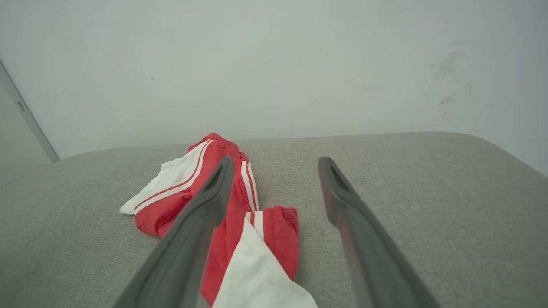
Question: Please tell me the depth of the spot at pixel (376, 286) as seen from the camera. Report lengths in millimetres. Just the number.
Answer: 56

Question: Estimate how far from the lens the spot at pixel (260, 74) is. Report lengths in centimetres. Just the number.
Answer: 59.5

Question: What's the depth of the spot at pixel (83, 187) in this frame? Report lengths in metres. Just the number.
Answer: 0.392

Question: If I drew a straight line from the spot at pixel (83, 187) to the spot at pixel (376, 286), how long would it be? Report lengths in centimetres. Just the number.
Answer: 51.6

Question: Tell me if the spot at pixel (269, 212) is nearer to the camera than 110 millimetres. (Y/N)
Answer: N.

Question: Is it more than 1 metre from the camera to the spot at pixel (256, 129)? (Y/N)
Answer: N.

